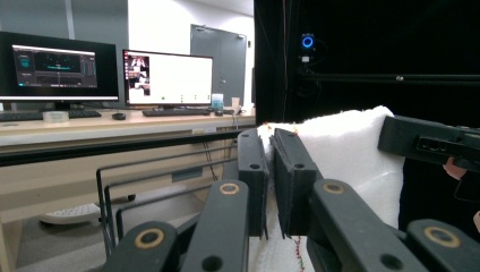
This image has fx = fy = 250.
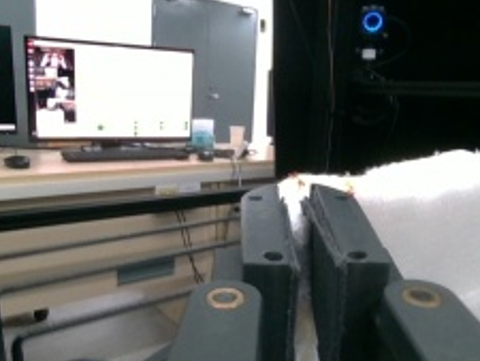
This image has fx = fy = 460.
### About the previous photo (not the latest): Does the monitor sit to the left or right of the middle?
left

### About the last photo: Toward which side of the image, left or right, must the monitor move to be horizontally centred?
right

